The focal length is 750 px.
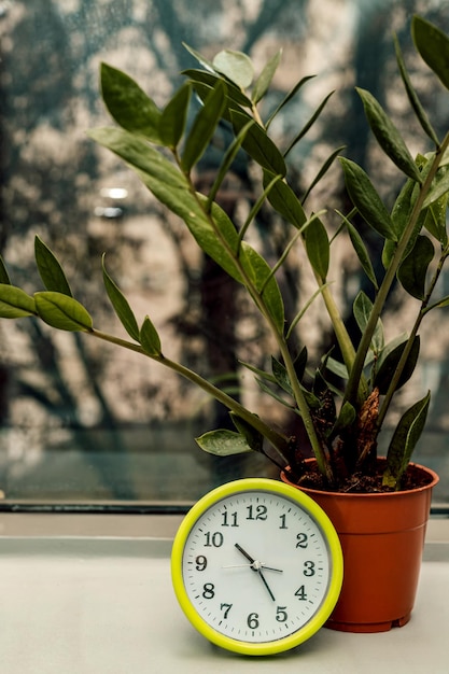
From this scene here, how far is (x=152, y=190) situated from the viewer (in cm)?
55

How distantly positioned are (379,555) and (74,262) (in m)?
0.52

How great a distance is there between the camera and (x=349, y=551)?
0.67m

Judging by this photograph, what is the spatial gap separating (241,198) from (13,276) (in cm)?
31

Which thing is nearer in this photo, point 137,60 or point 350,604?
point 350,604

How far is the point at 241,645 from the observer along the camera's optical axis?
24.9 inches

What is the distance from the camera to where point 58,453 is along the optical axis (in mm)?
976

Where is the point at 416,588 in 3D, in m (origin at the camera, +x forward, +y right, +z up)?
(0.71, 0.18, -0.24)

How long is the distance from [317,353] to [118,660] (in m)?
0.45

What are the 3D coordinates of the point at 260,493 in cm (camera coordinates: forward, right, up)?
(66, 3, -14)

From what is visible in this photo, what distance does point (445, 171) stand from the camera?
25.0 inches

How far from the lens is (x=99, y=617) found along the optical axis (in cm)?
72

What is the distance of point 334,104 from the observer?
94cm

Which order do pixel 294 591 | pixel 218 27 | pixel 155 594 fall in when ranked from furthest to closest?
pixel 218 27 > pixel 155 594 > pixel 294 591

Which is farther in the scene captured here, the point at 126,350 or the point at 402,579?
the point at 126,350

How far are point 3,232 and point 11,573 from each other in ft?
1.37

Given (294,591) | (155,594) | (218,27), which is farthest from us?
(218,27)

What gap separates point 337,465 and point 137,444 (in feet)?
1.11

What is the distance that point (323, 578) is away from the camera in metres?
0.65

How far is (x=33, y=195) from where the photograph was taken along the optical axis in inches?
37.6

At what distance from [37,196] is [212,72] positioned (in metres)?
0.28

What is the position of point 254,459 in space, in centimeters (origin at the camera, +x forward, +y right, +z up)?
(96, 4, -16)

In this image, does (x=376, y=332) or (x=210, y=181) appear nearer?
(x=376, y=332)
